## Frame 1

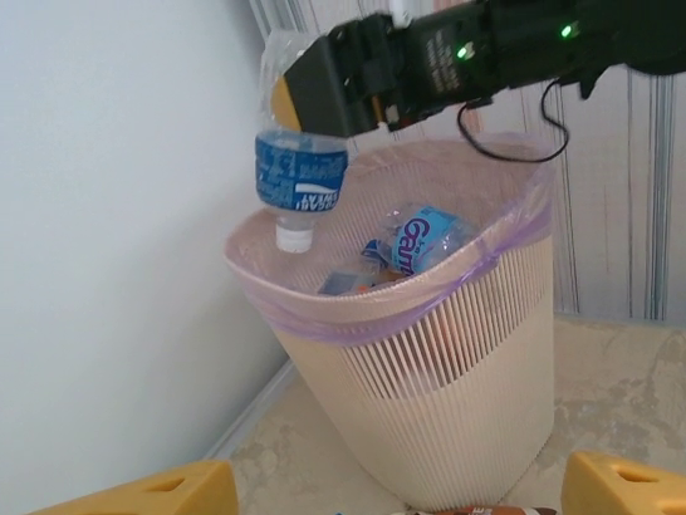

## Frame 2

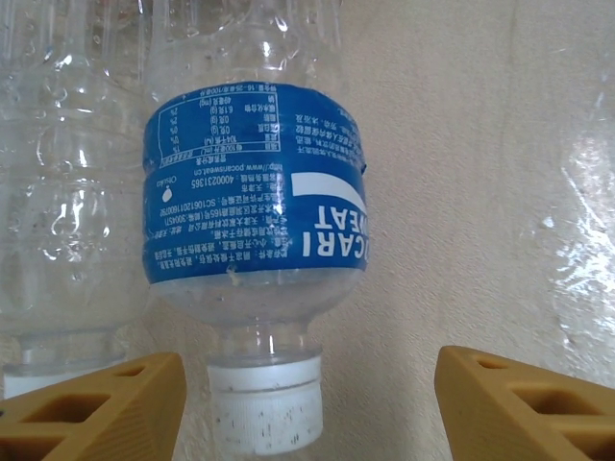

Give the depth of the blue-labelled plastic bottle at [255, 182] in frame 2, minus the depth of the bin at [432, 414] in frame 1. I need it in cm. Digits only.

-29.5

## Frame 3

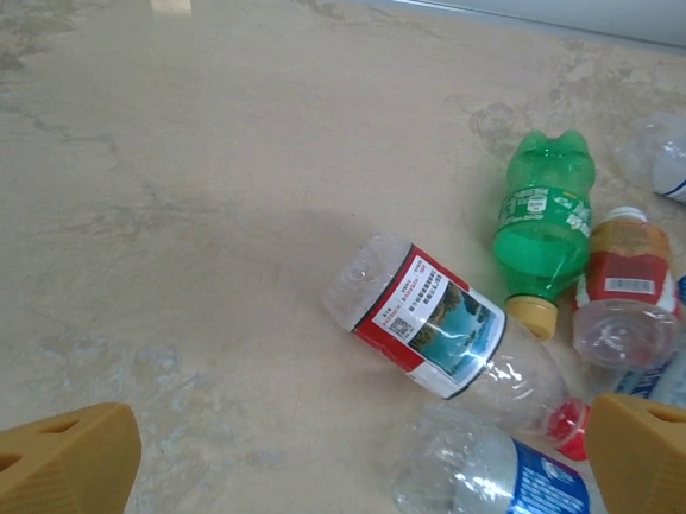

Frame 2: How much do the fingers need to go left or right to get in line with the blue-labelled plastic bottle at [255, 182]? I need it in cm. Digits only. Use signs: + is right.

-1.2

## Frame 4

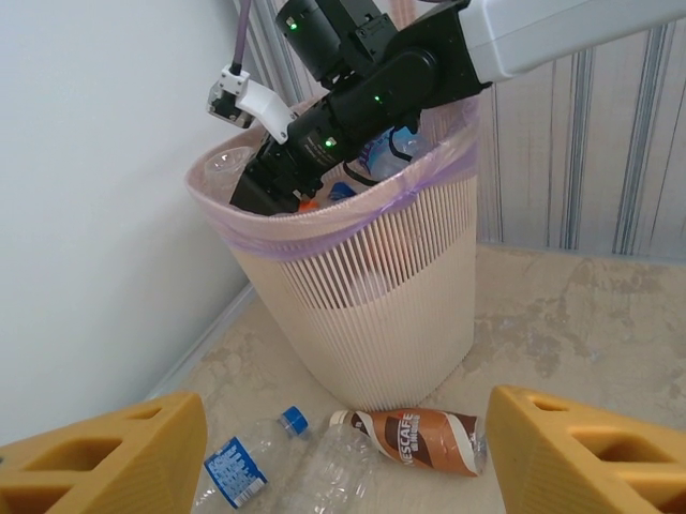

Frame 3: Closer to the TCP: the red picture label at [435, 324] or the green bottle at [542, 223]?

red picture label

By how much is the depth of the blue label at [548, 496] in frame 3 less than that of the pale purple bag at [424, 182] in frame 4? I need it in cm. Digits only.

10.3

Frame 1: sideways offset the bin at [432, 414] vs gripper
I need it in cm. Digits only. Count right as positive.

3.0

